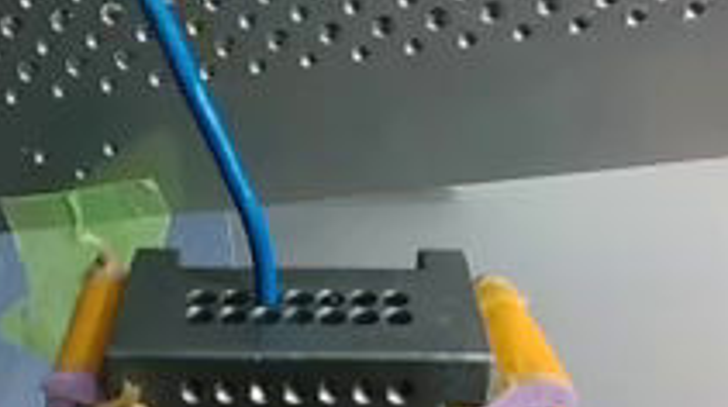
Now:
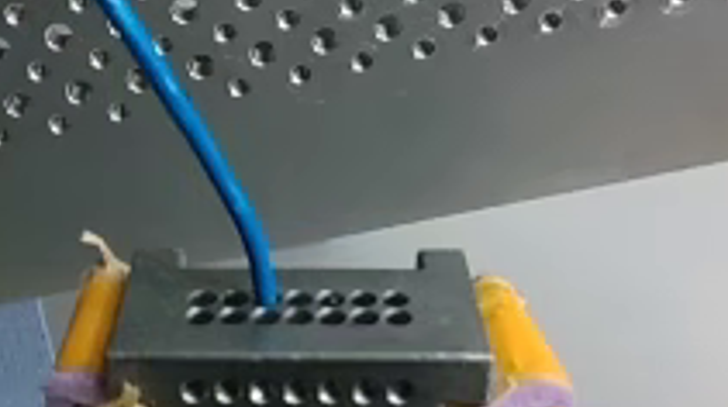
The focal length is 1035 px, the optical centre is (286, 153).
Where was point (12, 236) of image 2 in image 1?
[253, 150]
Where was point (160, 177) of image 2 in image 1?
[387, 109]
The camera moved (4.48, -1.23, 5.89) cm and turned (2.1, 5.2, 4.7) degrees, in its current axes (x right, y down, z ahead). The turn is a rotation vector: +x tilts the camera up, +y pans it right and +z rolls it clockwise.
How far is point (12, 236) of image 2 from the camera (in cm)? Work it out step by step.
In image 1: (253, 150)
Lens distortion: small
Corrected for the turn = (253, 150) rotated by (-2.1, -5.2, -4.7) degrees = (160, 195)
Parallax in x = 160 - 12 = 148 px
Pixels from centre = 160 - 286 = -126 px
Depth = (focal length · move right - pixels from centre · move ahead) / parallax = (1035 · 4.48 - (-126) · 5.89) / 148 = (4636.8 - (-742.14)) / 148 = 5378.94 / 148 = 36.3 cm
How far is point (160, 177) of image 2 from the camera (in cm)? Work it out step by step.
In image 1: (387, 109)
Lens distortion: small
Corrected for the turn = (387, 109) rotated by (-2.1, -5.2, -4.7) degrees = (290, 143)
Parallax in x = 290 - 160 = 130 px
Pixels from centre = 290 - 286 = 4 px
Depth = (focal length · move right - pixels from centre · move ahead) / parallax = (1035 · 4.48 - 4 · 5.89) / 130 = (4636.8 - 23.56) / 130 = 4613.24 / 130 = 35.5 cm
